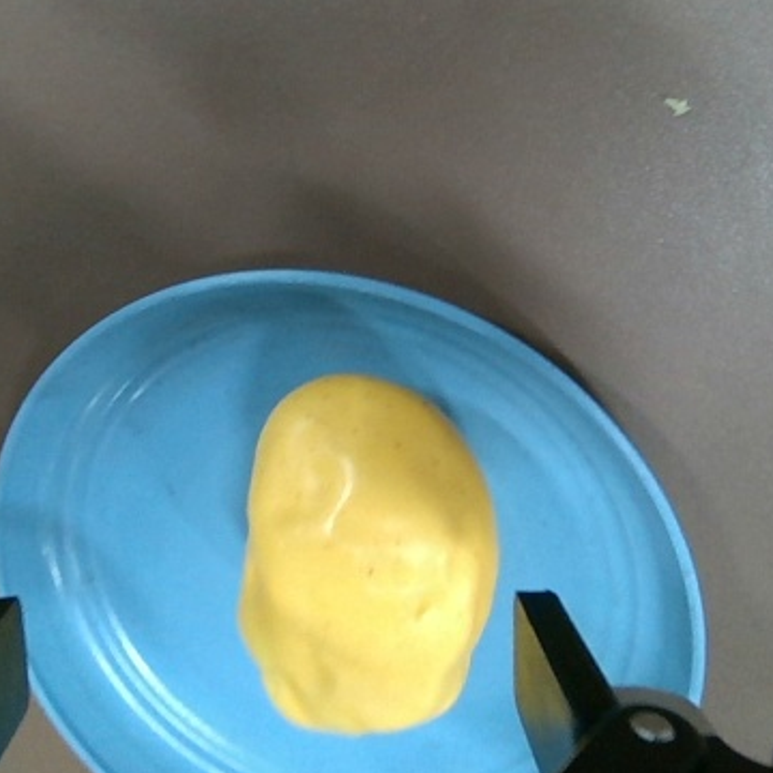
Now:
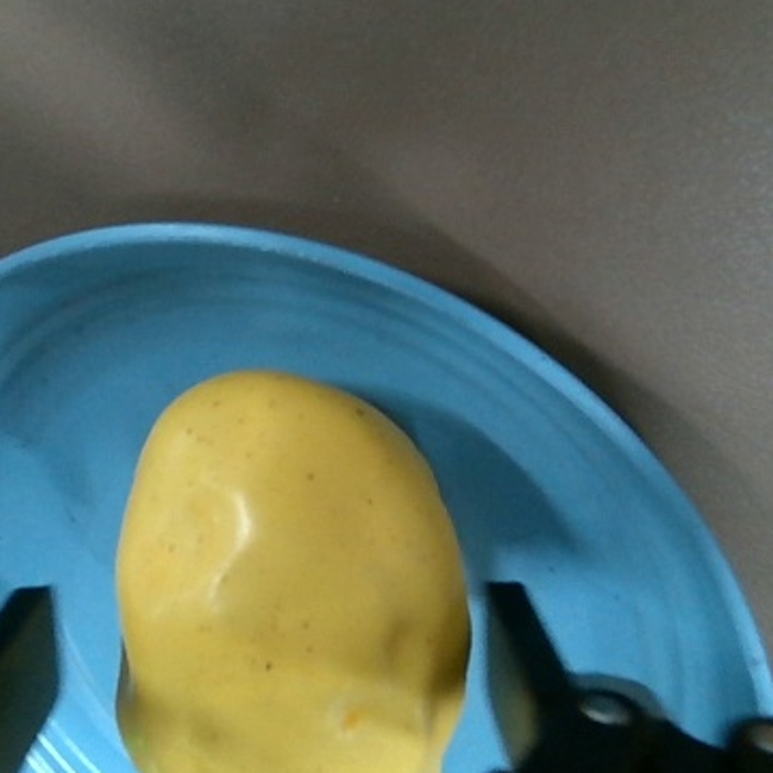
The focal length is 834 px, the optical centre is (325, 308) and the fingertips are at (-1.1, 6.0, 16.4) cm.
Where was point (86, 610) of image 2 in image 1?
[178, 563]
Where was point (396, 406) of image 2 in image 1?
[439, 400]
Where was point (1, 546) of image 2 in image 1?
[111, 515]
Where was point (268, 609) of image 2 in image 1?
[371, 533]
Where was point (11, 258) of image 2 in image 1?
[143, 300]
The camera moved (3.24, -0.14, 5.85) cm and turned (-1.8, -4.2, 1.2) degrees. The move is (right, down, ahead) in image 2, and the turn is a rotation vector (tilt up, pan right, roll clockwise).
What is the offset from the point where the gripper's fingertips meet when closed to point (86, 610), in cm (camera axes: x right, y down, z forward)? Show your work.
Match in image 1: (178, 563)
Lens distortion: small
Corrected for the turn = (178, 563) rotated by (1.8, 4.2, -1.2) degrees = (246, 535)
Shift in x = 246 − 86 = 160 px
Pixels from centre = 246 − 325 = -79 px
Depth = (focal length × move right − pixels from centre × move ahead) / shift = (834 × 3.24 − (-79) × 5.85) / 160 = (2702.16 − (-462.15)) / 160 = 3164.31 / 160 = 19.8 cm
Right of the camera = (x − centre x) × depth / focal length = (86 − 325) × 19.8 / 834 = -5.7 cm
Down from the camera = (y − centre y) × depth / focal length = (610 − 308) × 19.8 / 834 = 7.2 cm
From the fingertips = (right, down, depth) − fingertips = (-5.7, 7.2, 19.8) − (-1.1, 6.0, 16.4) = (-4.6, 1.2, 3.4) cm
Between the fingers? no
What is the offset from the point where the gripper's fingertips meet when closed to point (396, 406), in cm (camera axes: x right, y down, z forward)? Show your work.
Match in image 1: (439, 400)
Lens distortion: small
Corrected for the turn = (439, 400) rotated by (1.8, 4.2, -1.2) degrees = (503, 371)
Shift in x = 503 − 396 = 107 px
Pixels from centre = 503 − 325 = 178 px
Depth = (focal length × move right − pixels from centre × move ahead) / shift = (834 × 3.24 − 178 × 5.85) / 107 = (2702.16 − 1041.3) / 107 = 1660.86 / 107 = 15.5 cm
Right of the camera = (x − centre x) × depth / focal length = (396 − 325) × 15.5 / 834 = 1.3 cm
Down from the camera = (y − centre y) × depth / focal length = (406 − 308) × 15.5 / 834 = 1.8 cm
From the fingertips = (right, down, depth) − fingertips = (1.3, 1.8, 15.5) − (-1.1, 6.0, 16.4) = (2.4, -4.2, -0.9) cm
Between the fingers? no
